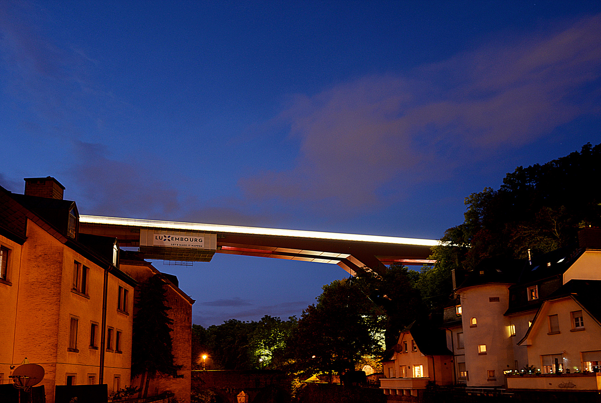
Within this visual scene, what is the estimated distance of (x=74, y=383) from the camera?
22.8m

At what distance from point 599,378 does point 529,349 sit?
692 centimetres

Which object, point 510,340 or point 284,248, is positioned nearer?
point 510,340

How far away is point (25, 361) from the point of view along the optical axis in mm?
18016

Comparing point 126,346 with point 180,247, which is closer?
point 126,346

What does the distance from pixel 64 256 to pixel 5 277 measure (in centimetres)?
251

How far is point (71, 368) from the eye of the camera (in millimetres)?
22531

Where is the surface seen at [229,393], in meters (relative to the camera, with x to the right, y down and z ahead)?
(-8.43, 22.83, 63.78)

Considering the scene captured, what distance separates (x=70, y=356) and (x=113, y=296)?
674cm

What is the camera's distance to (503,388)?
3281cm

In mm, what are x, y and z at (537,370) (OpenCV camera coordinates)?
(12773, 9136, 28953)

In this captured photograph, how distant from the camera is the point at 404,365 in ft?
150

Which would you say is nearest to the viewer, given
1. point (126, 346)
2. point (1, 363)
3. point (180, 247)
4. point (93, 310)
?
point (1, 363)

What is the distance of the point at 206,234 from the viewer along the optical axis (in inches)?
2438

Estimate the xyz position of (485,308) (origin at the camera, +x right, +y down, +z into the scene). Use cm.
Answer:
(1238, 718, 3588)

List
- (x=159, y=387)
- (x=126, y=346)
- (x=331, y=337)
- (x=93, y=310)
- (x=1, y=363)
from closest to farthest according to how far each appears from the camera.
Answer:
1. (x=1, y=363)
2. (x=93, y=310)
3. (x=126, y=346)
4. (x=159, y=387)
5. (x=331, y=337)

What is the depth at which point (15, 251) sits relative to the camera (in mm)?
20531

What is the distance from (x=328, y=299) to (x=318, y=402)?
32.6 ft

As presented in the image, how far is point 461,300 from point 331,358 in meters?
15.0

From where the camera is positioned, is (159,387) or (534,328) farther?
(159,387)

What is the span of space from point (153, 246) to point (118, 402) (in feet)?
126

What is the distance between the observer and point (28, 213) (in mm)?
21047

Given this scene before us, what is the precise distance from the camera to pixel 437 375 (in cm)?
4125
